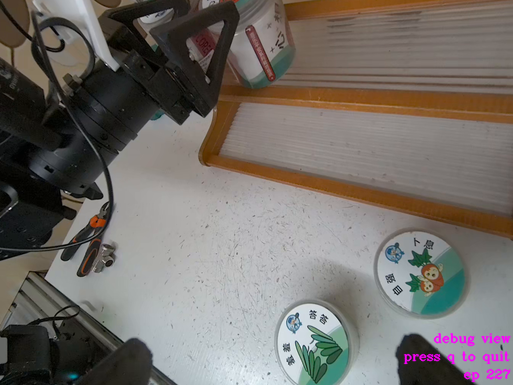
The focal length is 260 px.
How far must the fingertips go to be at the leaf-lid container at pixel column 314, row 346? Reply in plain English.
Distance from the fingertips to the leaf-lid container at pixel column 314, row 346: 19.5 centimeters.

